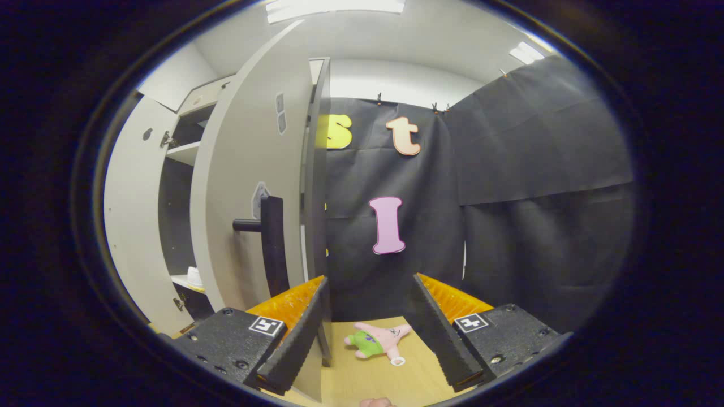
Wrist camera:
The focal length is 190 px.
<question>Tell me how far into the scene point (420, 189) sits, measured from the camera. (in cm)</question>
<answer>90.1 centimetres.</answer>
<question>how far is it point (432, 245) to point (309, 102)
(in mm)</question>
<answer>883 millimetres.</answer>
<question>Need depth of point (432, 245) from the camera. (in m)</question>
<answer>0.881 metres.</answer>
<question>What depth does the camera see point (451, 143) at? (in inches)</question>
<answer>36.4 inches.</answer>
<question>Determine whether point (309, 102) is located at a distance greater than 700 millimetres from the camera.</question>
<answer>No.</answer>
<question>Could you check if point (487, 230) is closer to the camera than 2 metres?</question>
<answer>Yes.</answer>
